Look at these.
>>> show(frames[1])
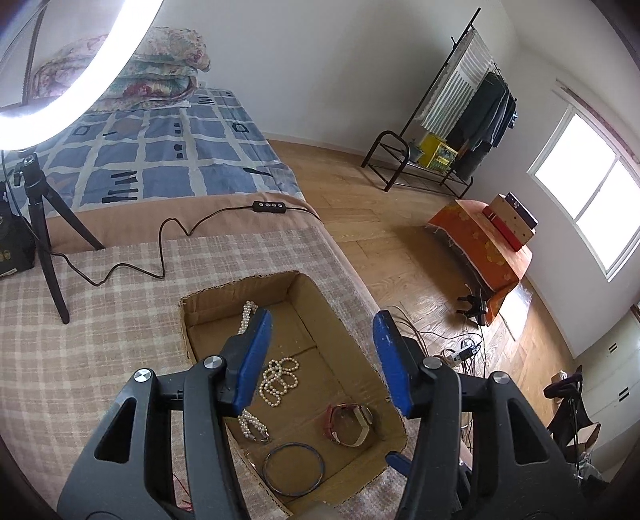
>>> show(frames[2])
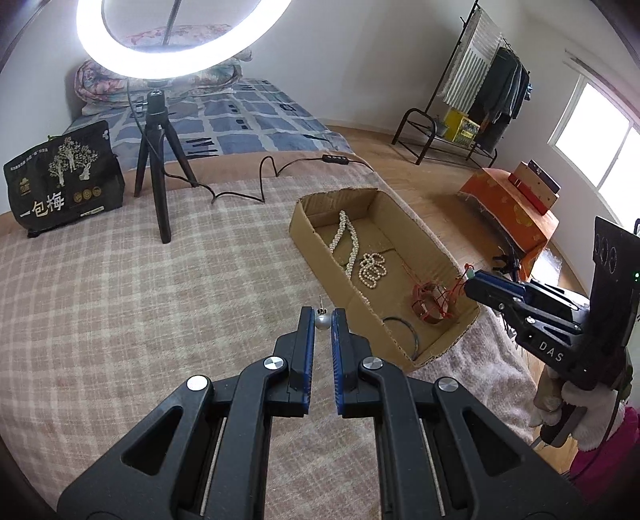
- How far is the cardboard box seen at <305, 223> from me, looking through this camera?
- The cardboard box seen at <305, 223> sits about 30.3 centimetres away.
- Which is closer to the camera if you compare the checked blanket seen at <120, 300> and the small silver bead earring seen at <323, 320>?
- That would be the small silver bead earring.
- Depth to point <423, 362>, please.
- Looks like 21.1 centimetres.
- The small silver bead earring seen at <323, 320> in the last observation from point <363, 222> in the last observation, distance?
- Roughly 32.5 centimetres.
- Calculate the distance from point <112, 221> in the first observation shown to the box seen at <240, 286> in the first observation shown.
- Estimated: 26.8 centimetres.
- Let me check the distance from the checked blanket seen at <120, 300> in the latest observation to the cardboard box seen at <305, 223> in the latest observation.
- approx 25.2 centimetres
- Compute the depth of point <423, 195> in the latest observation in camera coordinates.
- Roughly 136.0 centimetres.
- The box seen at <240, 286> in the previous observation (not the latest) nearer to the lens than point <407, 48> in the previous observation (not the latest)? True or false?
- True
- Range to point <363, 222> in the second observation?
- I'd estimate 42.6 centimetres.
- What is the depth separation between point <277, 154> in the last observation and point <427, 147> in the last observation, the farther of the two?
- 108.6 centimetres, approximately.
